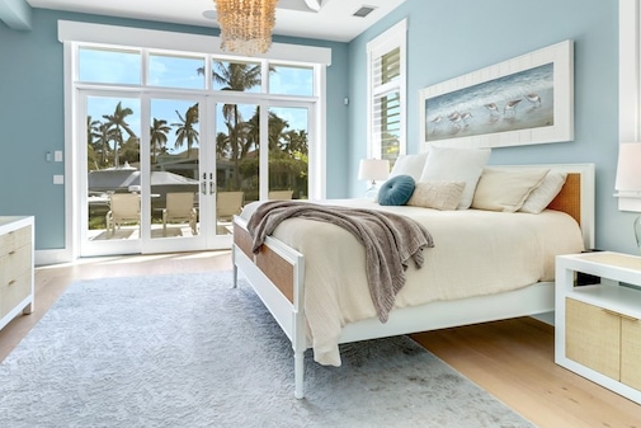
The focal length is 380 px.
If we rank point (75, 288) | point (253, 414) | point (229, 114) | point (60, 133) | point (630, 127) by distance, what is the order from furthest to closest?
point (229, 114) > point (60, 133) > point (75, 288) > point (630, 127) > point (253, 414)

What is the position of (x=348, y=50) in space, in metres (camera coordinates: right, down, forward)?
(0.39, -2.40, 5.43)

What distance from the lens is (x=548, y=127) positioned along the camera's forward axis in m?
2.80

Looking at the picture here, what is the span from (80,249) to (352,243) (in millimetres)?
4042

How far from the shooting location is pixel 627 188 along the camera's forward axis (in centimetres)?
198

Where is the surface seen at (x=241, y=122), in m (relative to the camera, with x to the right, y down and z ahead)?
(-1.09, -1.26, 5.00)

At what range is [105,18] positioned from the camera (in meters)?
4.17

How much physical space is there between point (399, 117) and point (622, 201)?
8.06 feet

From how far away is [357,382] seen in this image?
1944 mm

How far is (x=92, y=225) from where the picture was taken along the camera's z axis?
4.45 metres

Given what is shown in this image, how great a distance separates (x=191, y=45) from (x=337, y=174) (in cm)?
265

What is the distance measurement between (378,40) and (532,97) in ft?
7.73

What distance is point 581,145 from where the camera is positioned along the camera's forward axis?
2.64 metres

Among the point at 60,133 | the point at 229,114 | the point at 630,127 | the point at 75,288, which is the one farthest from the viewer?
the point at 229,114

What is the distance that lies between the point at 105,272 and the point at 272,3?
3.10m

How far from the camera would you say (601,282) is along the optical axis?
8.01 feet

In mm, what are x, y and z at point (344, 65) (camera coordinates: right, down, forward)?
(335, -2186, 5458)

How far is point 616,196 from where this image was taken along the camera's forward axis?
245 cm

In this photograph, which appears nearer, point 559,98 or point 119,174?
point 559,98

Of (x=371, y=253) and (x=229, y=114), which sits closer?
(x=371, y=253)

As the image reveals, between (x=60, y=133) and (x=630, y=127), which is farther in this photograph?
(x=60, y=133)

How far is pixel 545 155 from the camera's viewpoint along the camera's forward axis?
2884 millimetres

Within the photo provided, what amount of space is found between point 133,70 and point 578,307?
4.89m
